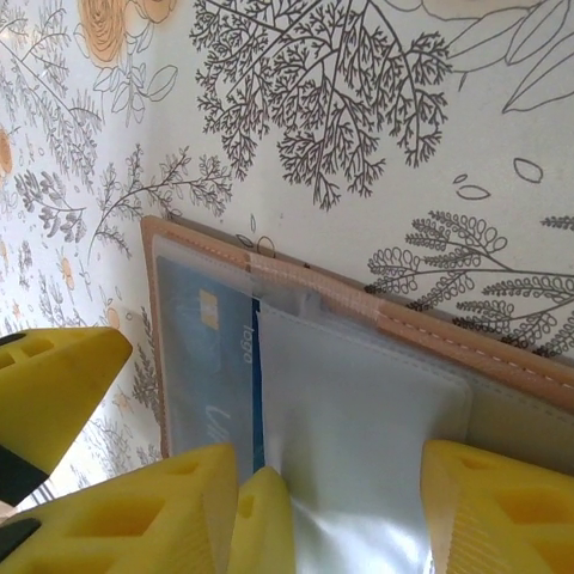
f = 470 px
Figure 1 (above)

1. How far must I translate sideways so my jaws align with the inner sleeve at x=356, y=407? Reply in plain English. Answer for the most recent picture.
Measured left/right from the fingertips, the inner sleeve at x=356, y=407 sits 0.3 inches right.
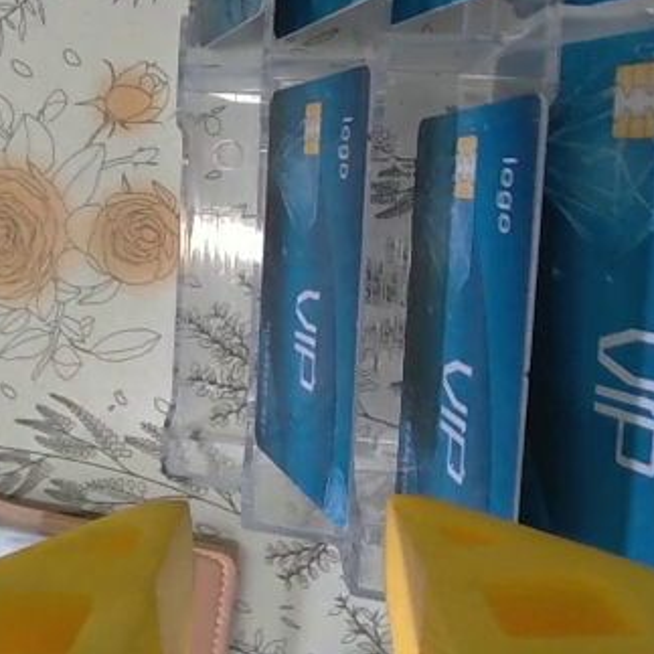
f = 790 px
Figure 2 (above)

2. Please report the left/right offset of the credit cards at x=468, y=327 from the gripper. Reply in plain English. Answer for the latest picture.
The left/right gap between the gripper fingers and the credit cards at x=468, y=327 measures 1.2 inches right.
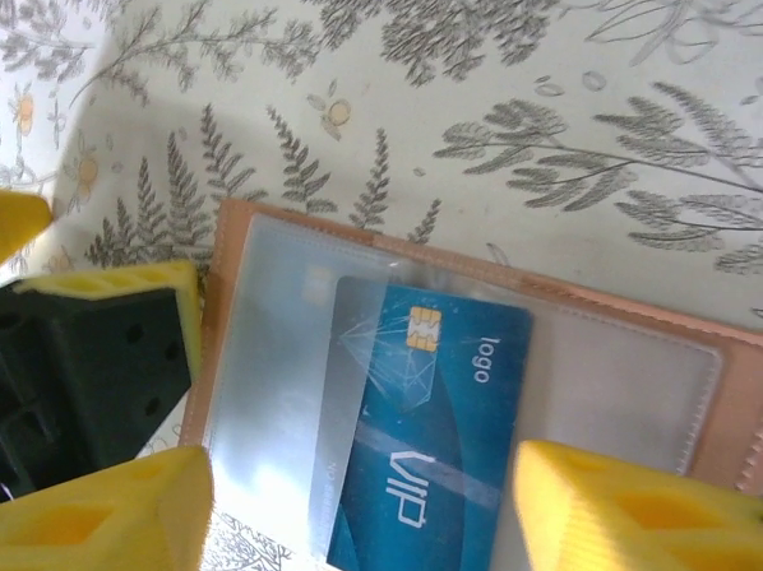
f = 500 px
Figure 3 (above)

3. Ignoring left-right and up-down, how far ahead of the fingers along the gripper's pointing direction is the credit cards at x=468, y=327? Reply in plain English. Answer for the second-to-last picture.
Along where the gripper points, the separation between its tips and the credit cards at x=468, y=327 is 1.7 inches.
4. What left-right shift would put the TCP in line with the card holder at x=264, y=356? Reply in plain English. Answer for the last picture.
Measured sideways from the fingers, the position of the card holder at x=264, y=356 is 1.3 inches left.
